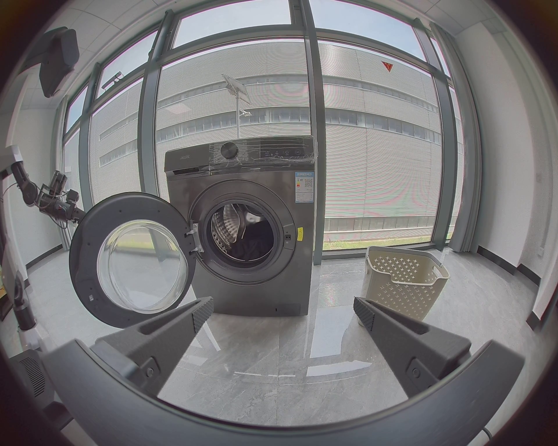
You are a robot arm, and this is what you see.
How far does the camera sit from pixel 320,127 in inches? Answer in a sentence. The camera sees pixel 320,127 at a depth of 35.0 inches.
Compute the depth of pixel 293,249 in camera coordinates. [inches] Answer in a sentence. The distance from the camera to pixel 293,249 is 23.1 inches.
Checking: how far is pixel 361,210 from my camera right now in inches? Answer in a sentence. In this image, the depth of pixel 361,210 is roughly 46.2 inches.
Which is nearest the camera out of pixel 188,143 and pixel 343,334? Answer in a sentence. Between pixel 188,143 and pixel 343,334, the one closer to the camera is pixel 343,334.
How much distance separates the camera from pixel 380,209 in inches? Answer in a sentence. The camera's distance to pixel 380,209 comes out to 46.1 inches.
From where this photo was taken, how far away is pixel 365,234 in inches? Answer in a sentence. Pixel 365,234 has a depth from the camera of 50.2 inches.
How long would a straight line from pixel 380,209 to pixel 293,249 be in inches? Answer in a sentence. The vector from pixel 380,209 to pixel 293,249 has a length of 40.7 inches.
